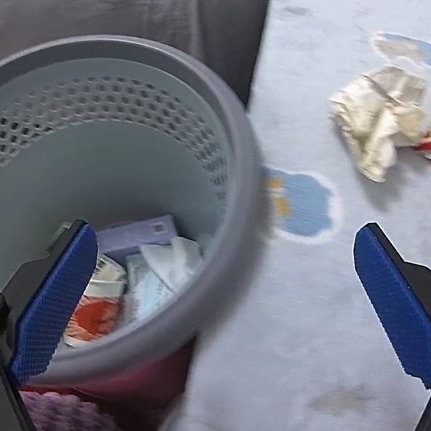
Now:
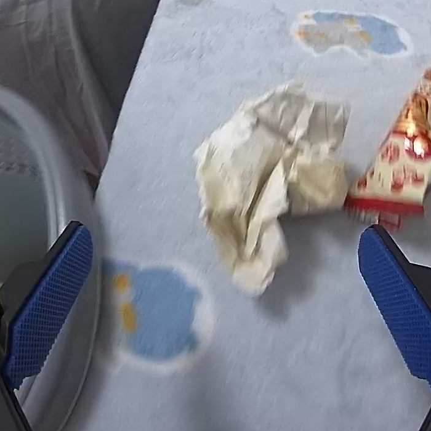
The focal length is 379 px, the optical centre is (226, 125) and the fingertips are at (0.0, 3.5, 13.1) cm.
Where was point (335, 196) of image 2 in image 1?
[418, 135]
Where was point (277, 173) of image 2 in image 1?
[387, 113]
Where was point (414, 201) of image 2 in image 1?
out of view
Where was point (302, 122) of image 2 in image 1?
[399, 87]
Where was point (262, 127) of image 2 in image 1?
[375, 87]
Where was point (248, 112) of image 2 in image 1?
[365, 78]
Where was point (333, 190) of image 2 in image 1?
[418, 130]
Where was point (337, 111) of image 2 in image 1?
[422, 82]
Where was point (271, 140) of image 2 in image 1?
[379, 96]
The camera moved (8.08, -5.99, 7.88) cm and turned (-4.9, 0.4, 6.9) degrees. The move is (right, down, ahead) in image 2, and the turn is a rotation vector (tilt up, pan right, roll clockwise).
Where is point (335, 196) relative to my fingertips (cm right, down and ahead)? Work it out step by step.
In image 1: (418, 135)
Lens distortion: significant, but it mostly cancels in the depth
Without the rotation = (418, 135) rotated by (4.9, -0.4, -6.9) degrees = (413, 80)
Disparity in y = 80 - 196 = -116 px
Pixels from centre = 80 - 125 = -45 px
Depth = (focal length * move down - pixels from centre * move ahead) / disparity = (379 * (-5.99) - (-45) * 7.88) / (-116) = (-2270.21 - (-354.6)) / (-116) = -1915.61 / (-116) = 16.5 cm
Right of the camera ≈ 5.0 cm
Down from the camera ≈ 3.3 cm
From the fingertips = (right, down, depth) - fingertips = (5.0, 3.3, 16.5) - (0.0, 3.5, 13.1) = (5.0, -0.2, 3.4) cm
Is that point where the fingertips would close? no
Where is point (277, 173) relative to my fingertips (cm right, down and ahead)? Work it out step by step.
In image 1: (387, 113)
Lens distortion: significant, but it mostly cancels in the depth
Without the rotation = (387, 113) rotated by (4.9, -0.4, -6.9) degrees = (381, 61)
Disparity in y = 61 - 173 = -112 px
Pixels from centre = 61 - 125 = -64 px
Depth = (focal length * move down - pixels from centre * move ahead) / disparity = (379 * (-5.99) - (-64) * 7.88) / (-112) = (-2270.21 - (-504.32)) / (-112) = -1765.89 / (-112) = 15.8 cm
Right of the camera = (x - centre x) * depth / focal length = (277 - 226) * 15.8 / 379 = 2.1 cm
Down from the camera = (y - centre y) * depth / focal length = (173 - 125) * 15.8 / 379 = 2.0 cm
From the fingertips = (right, down, depth) - fingertips = (2.1, 2.0, 15.8) - (0.0, 3.5, 13.1) = (2.1, -1.5, 2.7) cm
Is that point where the fingertips would close? no
